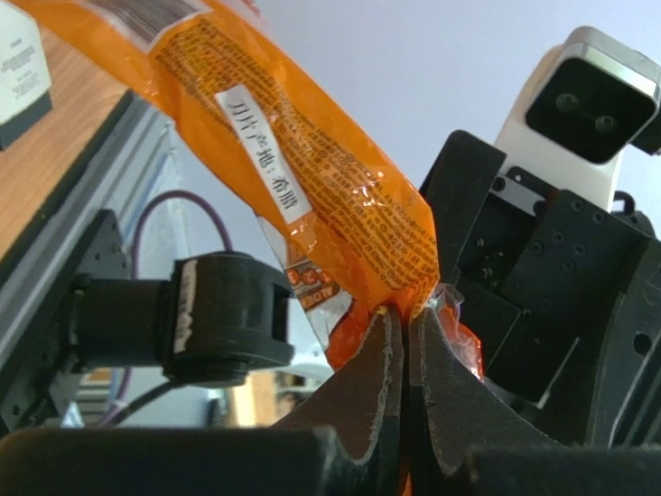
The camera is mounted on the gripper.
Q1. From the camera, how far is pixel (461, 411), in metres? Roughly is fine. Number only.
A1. 0.08

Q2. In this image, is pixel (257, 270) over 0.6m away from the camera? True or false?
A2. False

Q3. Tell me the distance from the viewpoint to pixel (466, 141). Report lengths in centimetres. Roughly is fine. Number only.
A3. 21

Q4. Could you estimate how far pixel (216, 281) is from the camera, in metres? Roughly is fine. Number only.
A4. 0.39

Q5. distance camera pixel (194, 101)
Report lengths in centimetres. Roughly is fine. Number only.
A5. 13

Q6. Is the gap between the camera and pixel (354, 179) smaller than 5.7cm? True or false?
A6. False

